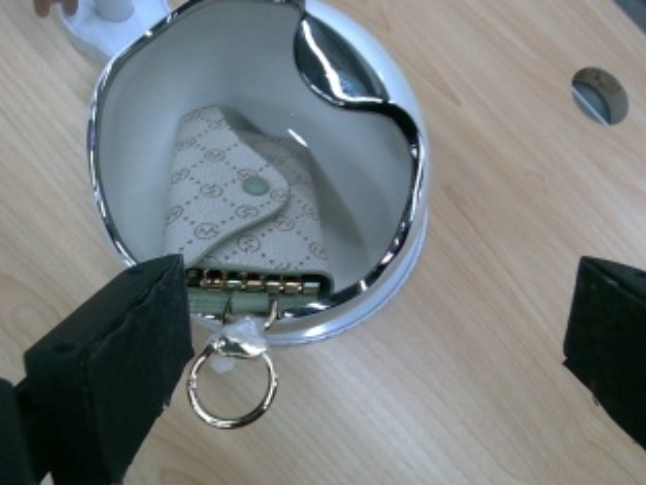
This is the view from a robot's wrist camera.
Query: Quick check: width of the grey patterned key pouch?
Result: Roughly 6.2 centimetres
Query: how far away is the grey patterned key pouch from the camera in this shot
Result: Roughly 16.3 centimetres
